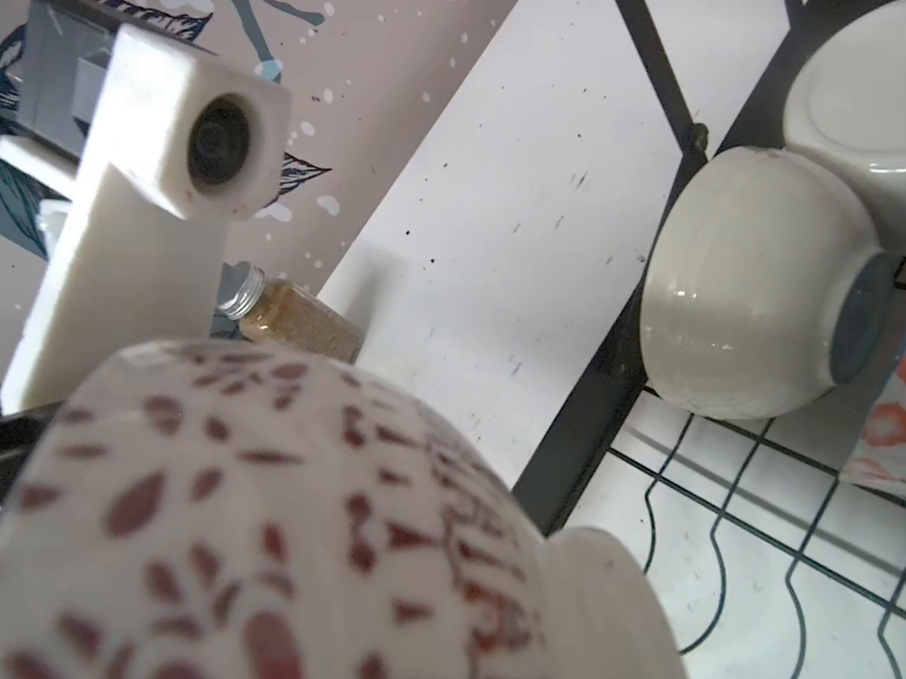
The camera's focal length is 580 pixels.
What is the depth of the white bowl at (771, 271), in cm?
22.8
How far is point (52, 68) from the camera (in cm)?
11.8
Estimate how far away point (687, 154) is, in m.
0.265
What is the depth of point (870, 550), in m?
0.234
